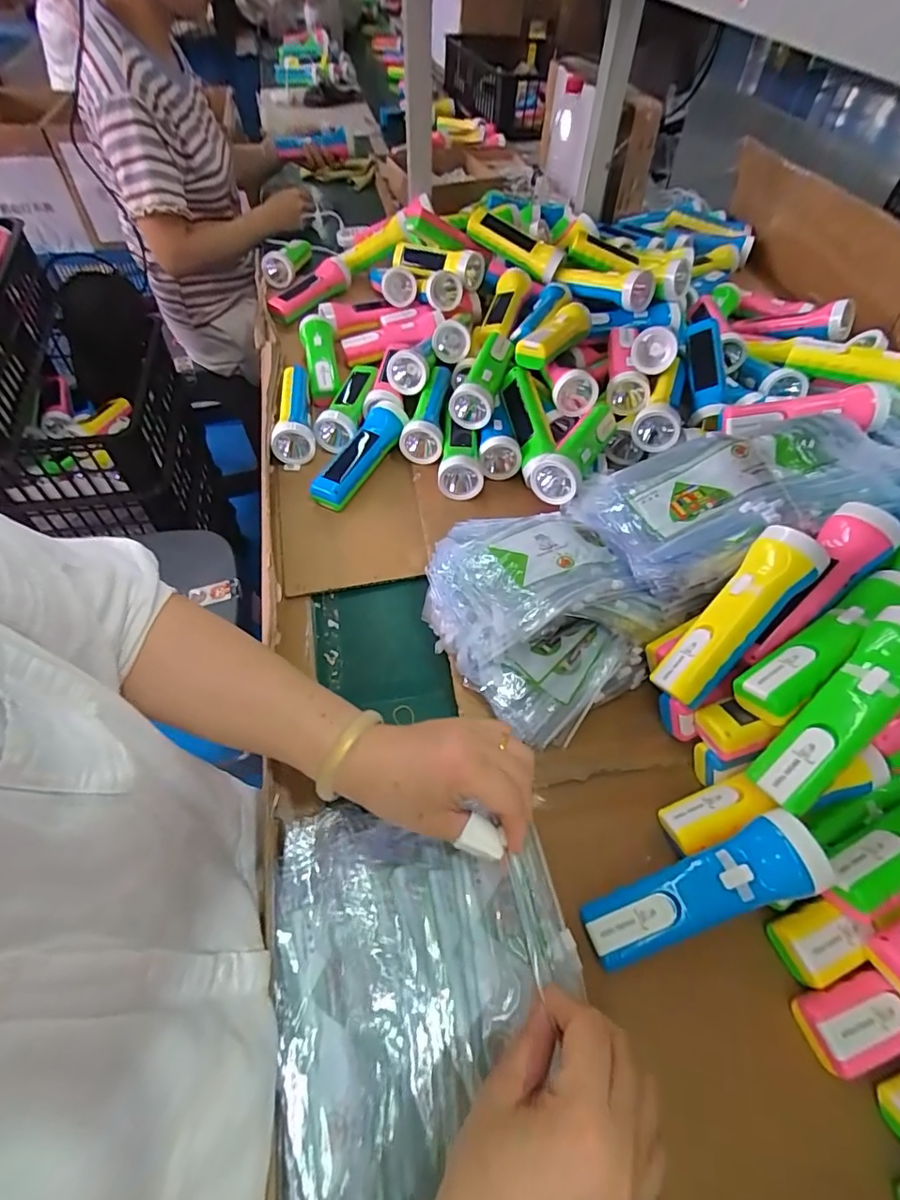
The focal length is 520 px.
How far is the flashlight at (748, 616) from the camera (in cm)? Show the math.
Opposite edges: (807, 535), (664, 693)
Physical span ≈ 17.7 cm
Apparent span = √((807 - 664)² + (693 - 535)²) = 213 px
Depth = focal length · physical span / apparent span = 520 · 17.7 / 213 = 43.2 cm
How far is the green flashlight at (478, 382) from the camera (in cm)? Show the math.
Opposite edges: (498, 332), (463, 429)
Physical span ≈ 13.6 cm
Apparent span = √((498 - 463)² + (429 - 332)²) = 103 px
Depth = focal length · physical span / apparent span = 520 · 13.6 / 103 = 68.7 cm
